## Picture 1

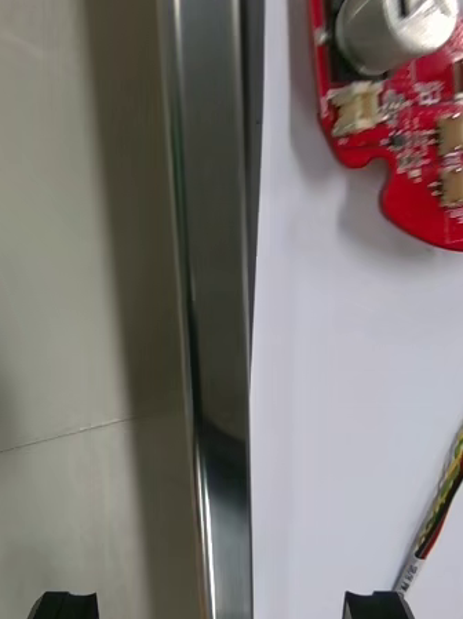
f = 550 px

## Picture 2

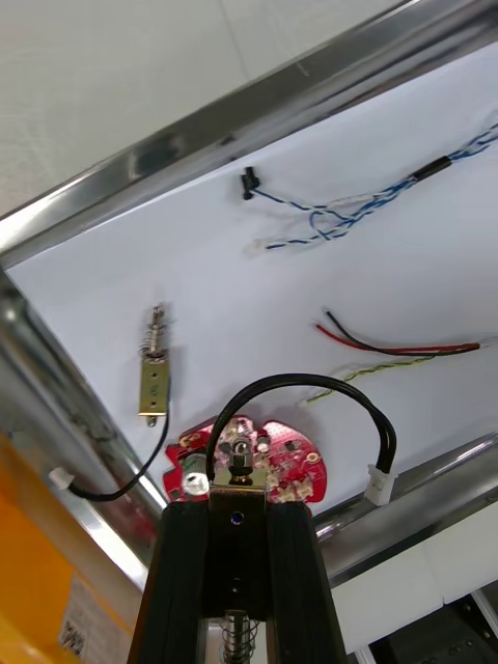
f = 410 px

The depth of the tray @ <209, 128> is 15.0 cm.
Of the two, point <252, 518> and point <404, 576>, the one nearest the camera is point <252, 518>.
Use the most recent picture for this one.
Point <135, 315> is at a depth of 19.5 cm.
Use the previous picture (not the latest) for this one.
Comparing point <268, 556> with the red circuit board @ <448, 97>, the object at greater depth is point <268, 556>.
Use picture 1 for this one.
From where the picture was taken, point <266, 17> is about 11.0 cm away.
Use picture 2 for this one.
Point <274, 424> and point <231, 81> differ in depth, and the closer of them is point <231, 81>.
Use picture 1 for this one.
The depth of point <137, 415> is 12.6 cm.
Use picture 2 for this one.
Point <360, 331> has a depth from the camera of 22.0 cm.
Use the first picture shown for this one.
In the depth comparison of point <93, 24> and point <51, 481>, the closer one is point <93, 24>.
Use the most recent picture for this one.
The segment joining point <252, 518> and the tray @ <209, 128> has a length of 13.1 cm.
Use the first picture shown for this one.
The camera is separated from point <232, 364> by 11.0 cm.
